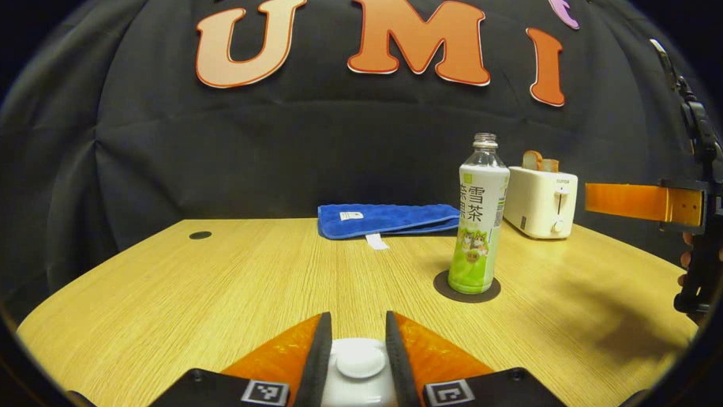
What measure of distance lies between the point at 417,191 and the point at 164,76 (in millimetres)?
763

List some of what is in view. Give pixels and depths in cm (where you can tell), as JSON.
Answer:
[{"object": "folded blue towel", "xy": [387, 220], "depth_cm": 53.9}, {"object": "uncapped water bottle", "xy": [479, 222]}, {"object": "white toaster", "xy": [541, 200], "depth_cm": 42.0}, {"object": "dark round coaster", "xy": [467, 297], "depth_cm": 27.3}, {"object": "white teacup lid", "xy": [360, 361], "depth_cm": 9.2}, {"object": "wooden table", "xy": [205, 293], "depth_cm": 27.1}]

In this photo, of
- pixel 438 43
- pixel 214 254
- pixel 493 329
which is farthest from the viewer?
pixel 438 43

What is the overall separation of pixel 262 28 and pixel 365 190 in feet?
1.791

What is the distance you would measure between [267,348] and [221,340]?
0.154 metres

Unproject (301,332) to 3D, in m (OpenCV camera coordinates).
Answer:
(-0.031, 0.076, 0.114)

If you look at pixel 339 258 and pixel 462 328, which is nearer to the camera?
pixel 462 328

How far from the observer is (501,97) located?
50.5cm

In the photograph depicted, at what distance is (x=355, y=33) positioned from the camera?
47.6cm

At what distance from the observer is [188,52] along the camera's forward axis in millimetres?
427

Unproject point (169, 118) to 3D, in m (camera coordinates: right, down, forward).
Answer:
(-0.488, -0.255, 0.473)

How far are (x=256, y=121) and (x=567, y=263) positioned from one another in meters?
0.731

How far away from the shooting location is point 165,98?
451 mm

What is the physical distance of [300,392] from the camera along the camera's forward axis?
6.5 centimetres

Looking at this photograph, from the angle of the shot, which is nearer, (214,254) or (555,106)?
(214,254)

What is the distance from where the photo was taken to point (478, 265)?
0.275 metres

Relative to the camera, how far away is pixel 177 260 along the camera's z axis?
14.12 inches

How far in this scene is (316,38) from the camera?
47.5 cm
